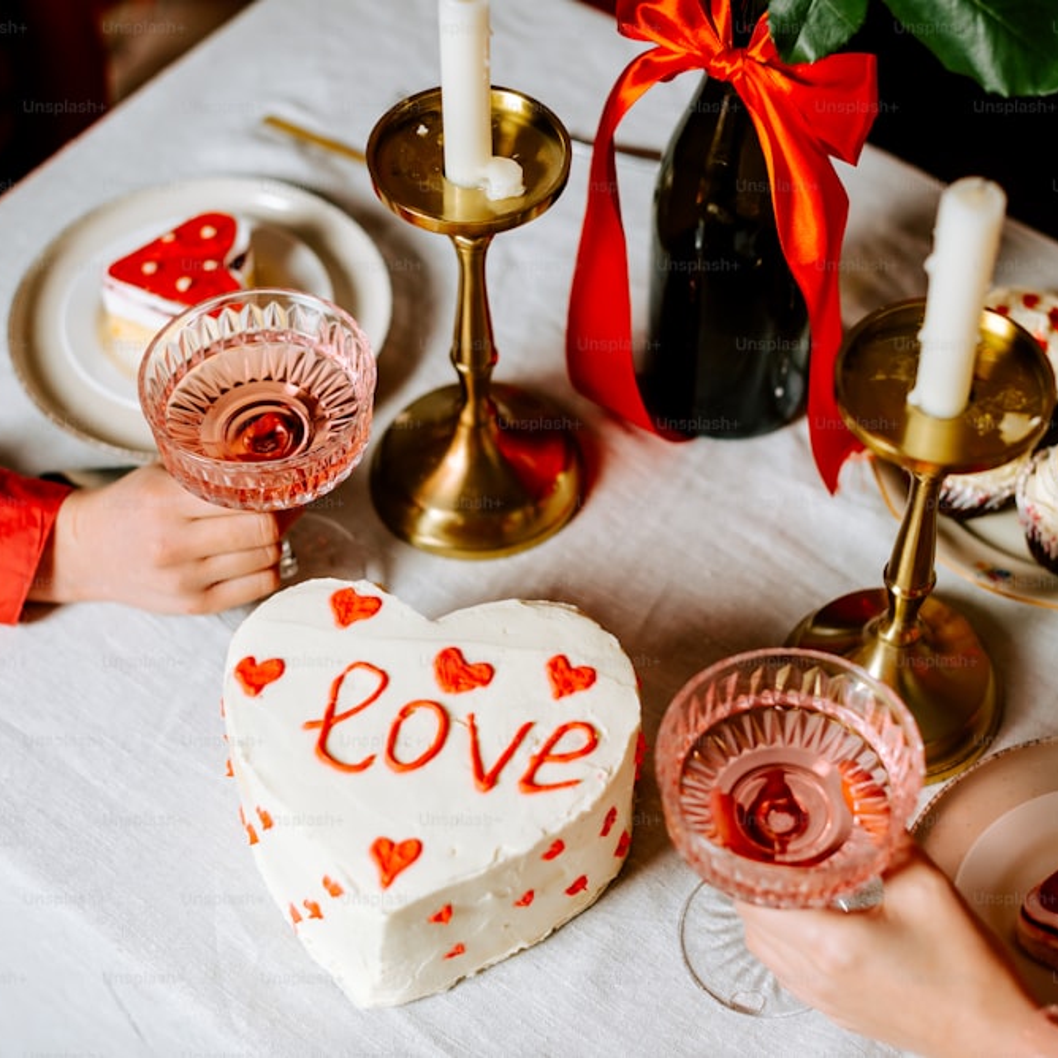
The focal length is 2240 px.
### How much is the width of the white plate near 132,222?
Options: 16.3 inches | 7.6 inches
7.6 inches

### What distance is the white plate near 132,222 from the camera at?
Options: 22.7 inches | 47.5 inches | 207.7 inches | 99.3 inches
47.5 inches

